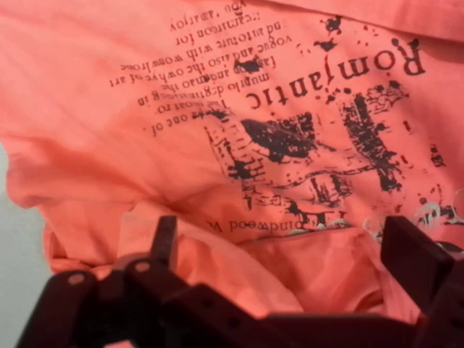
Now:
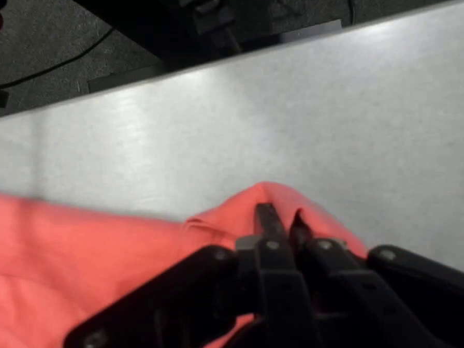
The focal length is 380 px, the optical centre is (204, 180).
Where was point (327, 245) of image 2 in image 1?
on the gripper
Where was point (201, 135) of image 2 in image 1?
out of view
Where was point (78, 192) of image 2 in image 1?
out of view
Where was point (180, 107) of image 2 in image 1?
out of view
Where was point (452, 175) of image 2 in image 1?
out of view
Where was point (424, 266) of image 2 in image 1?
on the gripper
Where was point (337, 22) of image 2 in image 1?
out of view
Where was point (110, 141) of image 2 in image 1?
out of view
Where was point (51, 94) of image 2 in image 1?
out of view
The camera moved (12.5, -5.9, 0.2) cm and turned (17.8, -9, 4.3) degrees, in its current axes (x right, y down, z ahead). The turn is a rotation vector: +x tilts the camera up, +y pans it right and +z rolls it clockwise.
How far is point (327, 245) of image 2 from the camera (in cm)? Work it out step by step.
In image 1: it moves with the camera, so can't triangulate
Depth by eye ≈ 12.7 cm
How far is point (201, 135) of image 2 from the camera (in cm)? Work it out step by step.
In image 1: out of view, so can't triangulate
Depth by eye ≈ 21.7 cm
